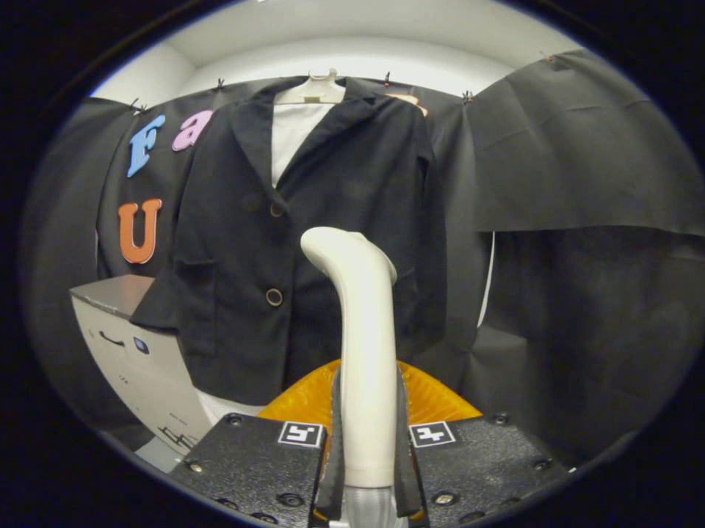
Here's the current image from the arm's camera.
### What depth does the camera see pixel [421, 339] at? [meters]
0.375 meters

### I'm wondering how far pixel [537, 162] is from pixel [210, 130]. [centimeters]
80.6 centimeters

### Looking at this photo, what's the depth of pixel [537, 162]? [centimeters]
45.2 centimeters

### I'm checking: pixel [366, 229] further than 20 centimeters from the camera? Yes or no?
yes

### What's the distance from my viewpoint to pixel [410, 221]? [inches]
12.5 inches

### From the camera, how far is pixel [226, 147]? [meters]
0.290 meters

